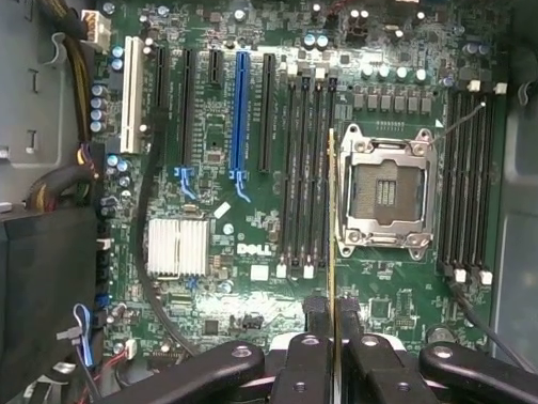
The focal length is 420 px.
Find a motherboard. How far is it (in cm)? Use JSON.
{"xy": [268, 86], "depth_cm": 32.1}
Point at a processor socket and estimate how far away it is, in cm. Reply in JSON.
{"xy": [386, 175], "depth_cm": 32.6}
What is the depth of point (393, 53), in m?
0.326
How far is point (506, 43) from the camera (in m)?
0.327
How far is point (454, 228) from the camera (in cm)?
32.8
